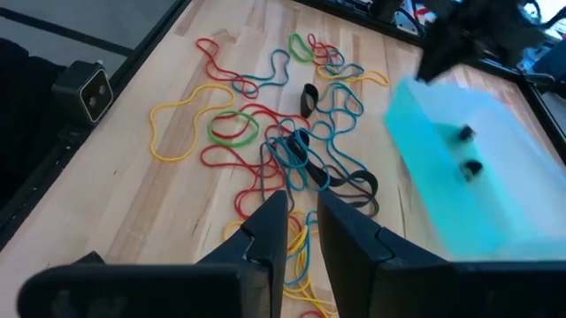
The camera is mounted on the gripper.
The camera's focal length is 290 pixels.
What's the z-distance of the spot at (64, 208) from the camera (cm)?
24.9 centimetres
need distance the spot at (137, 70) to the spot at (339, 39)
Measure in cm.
36.8 centimetres
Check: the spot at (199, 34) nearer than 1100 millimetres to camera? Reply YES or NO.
YES
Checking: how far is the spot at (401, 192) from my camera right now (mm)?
371 millimetres
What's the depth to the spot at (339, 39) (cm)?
55.2 centimetres
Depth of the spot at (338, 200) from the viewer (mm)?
97 millimetres
